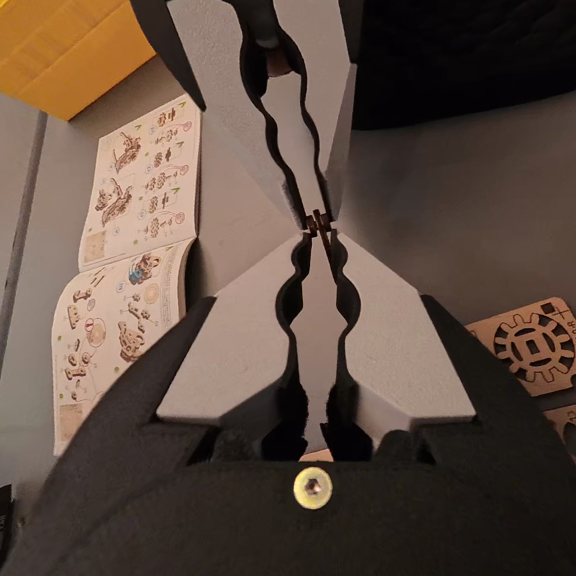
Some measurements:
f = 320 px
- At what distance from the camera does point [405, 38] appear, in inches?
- 7.0 inches
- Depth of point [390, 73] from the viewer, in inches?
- 7.0 inches
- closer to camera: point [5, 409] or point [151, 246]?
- Point [151, 246]
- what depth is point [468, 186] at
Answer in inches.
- 6.4 inches
